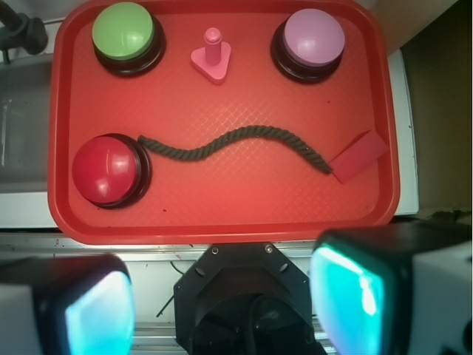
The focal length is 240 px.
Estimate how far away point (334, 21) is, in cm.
27.0
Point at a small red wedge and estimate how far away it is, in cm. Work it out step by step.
Pixel: (360, 156)
Opposite edges: (336, 175), (380, 137)
Apparent span = √((380 − 336)² + (175 − 137)²) = 58 px
Actual span ≈ 6.7 cm
Depth = focal length × actual span / apparent span = 240 × 6.7 / 58 = 27.7 cm
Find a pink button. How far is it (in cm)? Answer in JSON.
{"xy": [313, 37], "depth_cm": 26.6}
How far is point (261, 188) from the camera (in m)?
0.29
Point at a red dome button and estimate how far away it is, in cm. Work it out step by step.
Pixel: (107, 168)
Opposite edges: (72, 171), (150, 171)
Apparent span = 150 − 72 = 78 px
Actual span ≈ 8.2 cm
Depth = focal length × actual span / apparent span = 240 × 8.2 / 78 = 25.2 cm
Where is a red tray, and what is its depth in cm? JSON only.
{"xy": [222, 214], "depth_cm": 28.8}
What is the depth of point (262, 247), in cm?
26.4
